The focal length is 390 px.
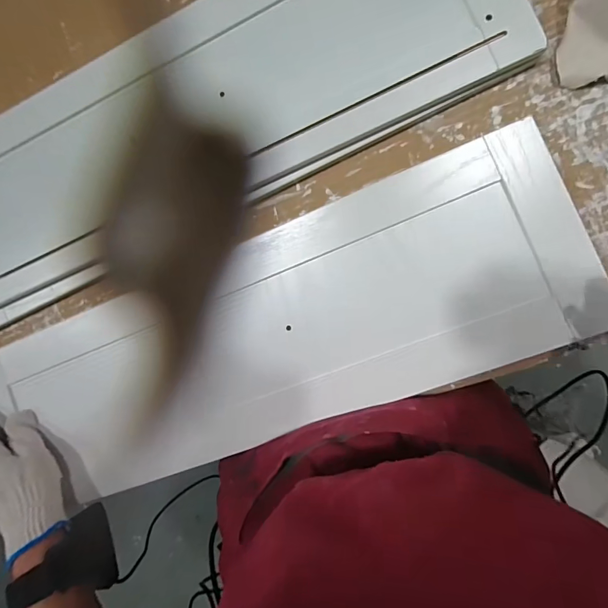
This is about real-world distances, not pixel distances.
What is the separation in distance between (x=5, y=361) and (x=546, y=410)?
29.44 inches

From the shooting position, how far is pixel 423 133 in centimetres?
33.2

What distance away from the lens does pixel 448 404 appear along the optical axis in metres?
0.327

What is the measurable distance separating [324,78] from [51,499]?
1.525ft

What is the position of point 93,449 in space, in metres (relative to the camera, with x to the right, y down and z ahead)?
(-0.218, 0.149, 0.402)

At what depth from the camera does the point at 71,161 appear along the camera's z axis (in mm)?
436

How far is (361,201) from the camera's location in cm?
34.1

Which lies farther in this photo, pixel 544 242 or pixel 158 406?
pixel 158 406

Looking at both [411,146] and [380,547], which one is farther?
[411,146]

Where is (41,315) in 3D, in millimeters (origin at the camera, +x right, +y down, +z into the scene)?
(-278, 11, 394)

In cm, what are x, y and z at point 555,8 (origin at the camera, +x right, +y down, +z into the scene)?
(20.6, -24.4, 31.0)

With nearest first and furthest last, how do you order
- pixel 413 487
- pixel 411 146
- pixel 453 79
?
pixel 413 487
pixel 453 79
pixel 411 146

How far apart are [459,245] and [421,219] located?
37 mm

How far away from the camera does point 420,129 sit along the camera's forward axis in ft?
1.091

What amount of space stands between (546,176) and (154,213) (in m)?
0.370

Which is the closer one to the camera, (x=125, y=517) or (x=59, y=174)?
(x=59, y=174)

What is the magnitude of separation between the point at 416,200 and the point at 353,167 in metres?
0.063

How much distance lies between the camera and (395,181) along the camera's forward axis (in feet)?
1.088

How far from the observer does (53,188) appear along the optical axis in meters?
0.433

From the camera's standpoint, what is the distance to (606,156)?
0.316m

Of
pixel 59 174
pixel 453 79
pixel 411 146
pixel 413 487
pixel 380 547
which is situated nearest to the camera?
pixel 380 547

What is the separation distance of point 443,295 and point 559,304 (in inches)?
3.34

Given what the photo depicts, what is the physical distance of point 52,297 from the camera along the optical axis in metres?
0.384
